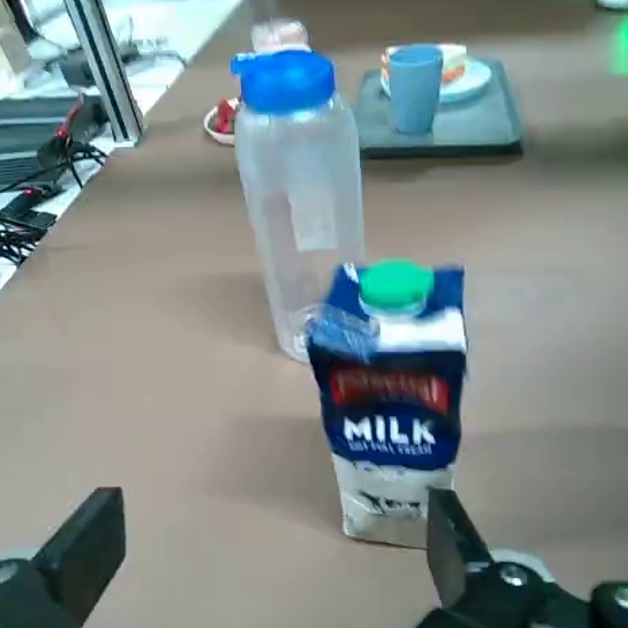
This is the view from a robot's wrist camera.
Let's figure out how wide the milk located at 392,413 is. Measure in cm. 7.0 centimeters
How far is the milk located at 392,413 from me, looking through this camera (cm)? 26.2 centimeters
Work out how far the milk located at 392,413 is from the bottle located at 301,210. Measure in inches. 7.1 inches
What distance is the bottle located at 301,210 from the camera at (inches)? 15.0 inches
